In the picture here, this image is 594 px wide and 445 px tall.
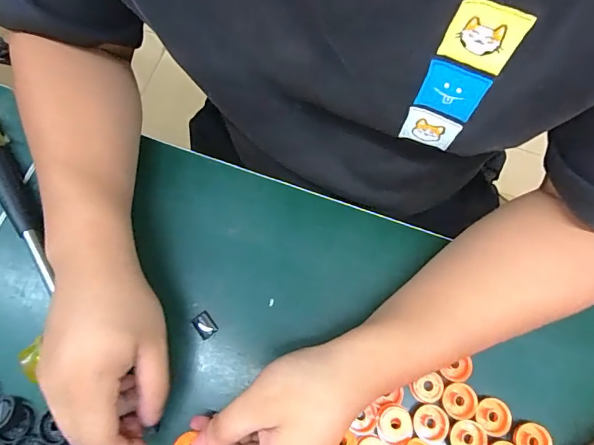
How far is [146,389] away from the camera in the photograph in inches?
11.00

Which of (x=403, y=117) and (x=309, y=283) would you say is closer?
(x=403, y=117)

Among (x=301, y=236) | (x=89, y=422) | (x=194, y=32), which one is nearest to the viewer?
(x=89, y=422)

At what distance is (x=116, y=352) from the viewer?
25.9 centimetres

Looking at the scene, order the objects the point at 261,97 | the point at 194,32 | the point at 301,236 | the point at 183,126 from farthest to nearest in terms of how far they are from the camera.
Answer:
the point at 183,126, the point at 301,236, the point at 261,97, the point at 194,32

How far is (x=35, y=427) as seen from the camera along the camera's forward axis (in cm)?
31.4

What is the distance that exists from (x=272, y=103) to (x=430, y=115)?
120mm

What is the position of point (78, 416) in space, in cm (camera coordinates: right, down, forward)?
(-12.7, 11.3, 24.5)

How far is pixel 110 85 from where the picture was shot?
1.151 ft

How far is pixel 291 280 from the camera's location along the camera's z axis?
0.36 metres

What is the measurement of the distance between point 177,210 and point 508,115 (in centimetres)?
26.1

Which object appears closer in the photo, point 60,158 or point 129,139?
point 60,158

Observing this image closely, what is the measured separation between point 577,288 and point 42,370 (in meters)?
0.35

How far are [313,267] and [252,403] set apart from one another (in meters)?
0.13

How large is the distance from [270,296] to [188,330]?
72 mm

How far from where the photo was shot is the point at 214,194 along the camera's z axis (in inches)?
14.88

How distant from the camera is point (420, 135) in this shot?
12.10 inches

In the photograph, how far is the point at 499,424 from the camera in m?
0.32

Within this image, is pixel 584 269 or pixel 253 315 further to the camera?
pixel 253 315

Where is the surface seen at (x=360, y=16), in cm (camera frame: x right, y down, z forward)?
(3.5, -11.5, 23.7)

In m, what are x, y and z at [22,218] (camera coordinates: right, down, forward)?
(-0.231, -0.003, 0.352)

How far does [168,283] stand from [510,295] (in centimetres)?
25.7

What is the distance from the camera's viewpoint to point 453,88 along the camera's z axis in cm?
25.5
